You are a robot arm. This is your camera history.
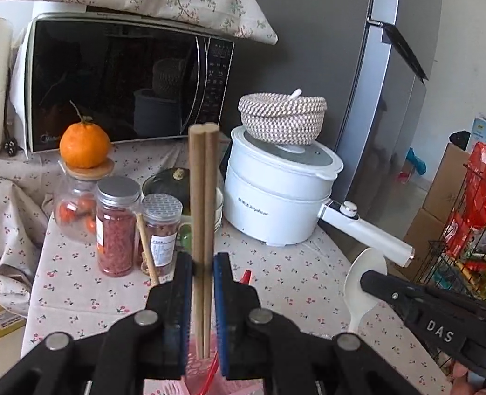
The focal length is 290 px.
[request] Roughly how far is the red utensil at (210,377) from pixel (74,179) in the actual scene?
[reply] 34.4 centimeters
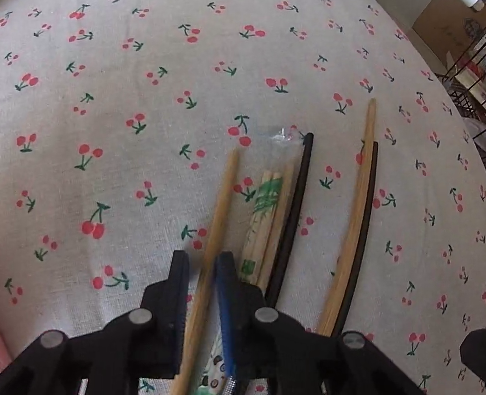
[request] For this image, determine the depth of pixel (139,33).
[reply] 15.1 centimeters
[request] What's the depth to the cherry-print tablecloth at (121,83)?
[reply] 14.1 centimeters
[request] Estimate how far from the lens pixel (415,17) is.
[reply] 74.2 centimeters
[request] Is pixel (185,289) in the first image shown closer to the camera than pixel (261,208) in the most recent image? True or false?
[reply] True
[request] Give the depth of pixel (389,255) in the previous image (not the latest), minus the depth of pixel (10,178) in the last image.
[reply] 36.6 centimeters
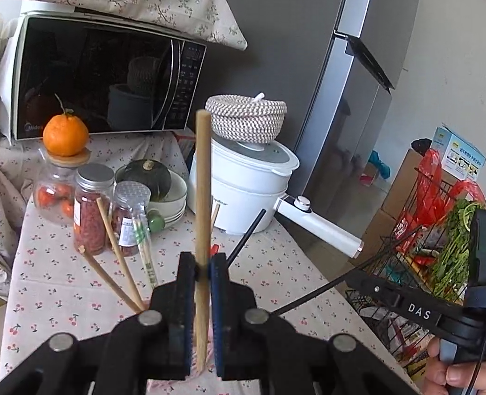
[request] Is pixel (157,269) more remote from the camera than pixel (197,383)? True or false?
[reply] True
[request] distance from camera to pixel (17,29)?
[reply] 33.2 centimeters
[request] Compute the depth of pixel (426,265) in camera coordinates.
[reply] 51.6 centimeters
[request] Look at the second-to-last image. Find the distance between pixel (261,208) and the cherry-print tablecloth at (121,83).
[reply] 10.2 centimeters
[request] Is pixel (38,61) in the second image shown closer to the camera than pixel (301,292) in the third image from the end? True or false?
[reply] True
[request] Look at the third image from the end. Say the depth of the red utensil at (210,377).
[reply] 24.3 centimeters
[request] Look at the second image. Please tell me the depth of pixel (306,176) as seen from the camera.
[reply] 14.5 centimeters
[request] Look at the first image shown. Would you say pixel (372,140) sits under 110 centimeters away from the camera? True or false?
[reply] True
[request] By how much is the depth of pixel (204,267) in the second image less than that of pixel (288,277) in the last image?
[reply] 43.5 centimeters
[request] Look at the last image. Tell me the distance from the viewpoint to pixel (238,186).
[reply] 55.7 centimeters
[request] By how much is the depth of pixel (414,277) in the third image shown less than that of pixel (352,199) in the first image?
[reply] 21.2 centimeters
